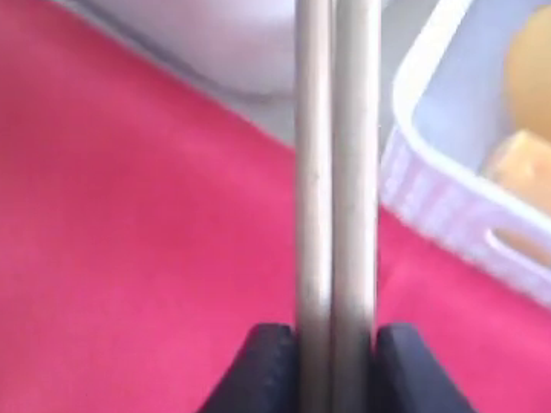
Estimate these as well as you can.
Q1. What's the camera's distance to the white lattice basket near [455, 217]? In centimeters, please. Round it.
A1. 23 cm

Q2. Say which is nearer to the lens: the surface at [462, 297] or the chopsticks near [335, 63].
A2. the chopsticks near [335, 63]

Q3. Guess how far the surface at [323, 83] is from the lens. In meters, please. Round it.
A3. 0.11 m

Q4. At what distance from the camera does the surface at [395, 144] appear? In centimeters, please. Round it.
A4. 21 cm

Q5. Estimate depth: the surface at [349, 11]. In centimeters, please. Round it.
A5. 11 cm

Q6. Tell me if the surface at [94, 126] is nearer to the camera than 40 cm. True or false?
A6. true

